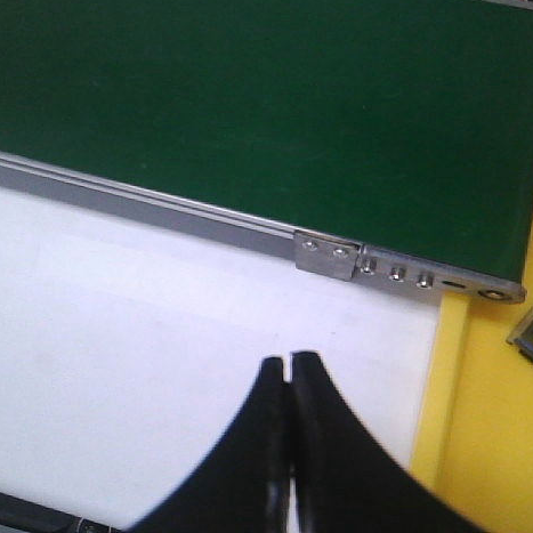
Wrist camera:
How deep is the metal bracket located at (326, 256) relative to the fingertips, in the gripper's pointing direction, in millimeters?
175 millimeters
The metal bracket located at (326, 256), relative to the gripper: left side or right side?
right
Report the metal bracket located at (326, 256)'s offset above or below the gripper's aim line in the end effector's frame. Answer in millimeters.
down: 37 millimeters
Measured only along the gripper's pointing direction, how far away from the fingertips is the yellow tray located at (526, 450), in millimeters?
151 millimeters
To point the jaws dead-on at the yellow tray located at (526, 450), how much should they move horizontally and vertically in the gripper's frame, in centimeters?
right: 12.6 centimeters, then down: 14.0 centimeters
